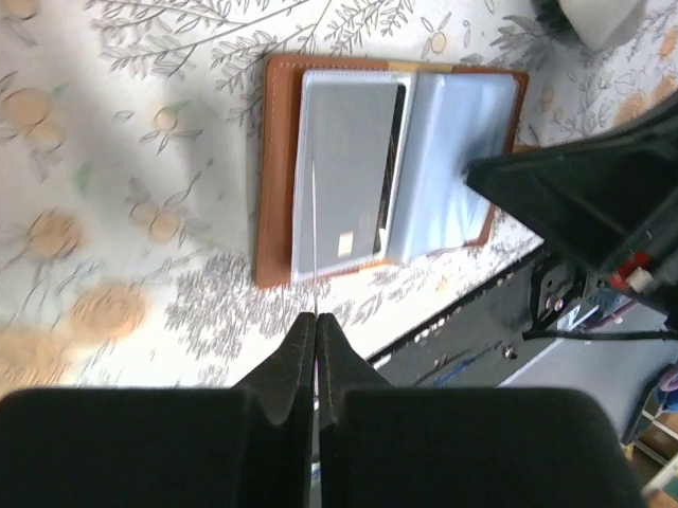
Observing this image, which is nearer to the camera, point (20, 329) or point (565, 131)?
point (20, 329)

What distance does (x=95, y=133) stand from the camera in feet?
0.50

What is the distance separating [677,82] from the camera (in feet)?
1.17

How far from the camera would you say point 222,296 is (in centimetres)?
21.1

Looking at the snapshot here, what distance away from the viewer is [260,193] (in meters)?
0.20

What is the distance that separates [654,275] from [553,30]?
0.14 m

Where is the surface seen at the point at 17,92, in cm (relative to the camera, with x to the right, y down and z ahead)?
(-10.0, -5.0, 13.7)

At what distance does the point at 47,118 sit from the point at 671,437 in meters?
4.61

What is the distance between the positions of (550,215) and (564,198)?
0.034 ft

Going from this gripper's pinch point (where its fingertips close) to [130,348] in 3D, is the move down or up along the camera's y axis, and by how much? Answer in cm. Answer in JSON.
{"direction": "down", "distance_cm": 2.1}

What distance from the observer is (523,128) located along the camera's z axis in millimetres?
279

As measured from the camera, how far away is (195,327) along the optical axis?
21.0 cm

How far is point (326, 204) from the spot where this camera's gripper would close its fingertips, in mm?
73

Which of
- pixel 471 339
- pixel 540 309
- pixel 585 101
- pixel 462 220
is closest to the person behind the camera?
pixel 462 220

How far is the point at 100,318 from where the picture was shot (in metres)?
0.18

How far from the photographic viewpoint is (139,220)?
0.17m

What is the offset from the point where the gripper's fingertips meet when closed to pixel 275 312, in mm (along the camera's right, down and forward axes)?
(-26, 10, 83)

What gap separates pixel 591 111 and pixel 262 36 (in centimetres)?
24.3

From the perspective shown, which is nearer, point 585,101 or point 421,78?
point 421,78

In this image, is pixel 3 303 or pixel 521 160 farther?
pixel 521 160

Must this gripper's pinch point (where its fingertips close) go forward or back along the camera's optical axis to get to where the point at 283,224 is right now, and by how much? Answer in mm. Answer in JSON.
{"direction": "forward", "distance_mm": 56}

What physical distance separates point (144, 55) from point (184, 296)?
3.88 inches

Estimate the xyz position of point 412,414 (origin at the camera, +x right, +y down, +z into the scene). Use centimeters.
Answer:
(0.5, 1.2, 3.3)

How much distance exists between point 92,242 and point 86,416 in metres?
0.16

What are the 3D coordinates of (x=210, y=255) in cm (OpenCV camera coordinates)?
(-5.7, 0.1, 19.8)

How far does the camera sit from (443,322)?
31.7cm

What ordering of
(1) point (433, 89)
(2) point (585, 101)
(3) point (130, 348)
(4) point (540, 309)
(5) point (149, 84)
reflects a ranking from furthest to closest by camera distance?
(4) point (540, 309)
(2) point (585, 101)
(1) point (433, 89)
(3) point (130, 348)
(5) point (149, 84)
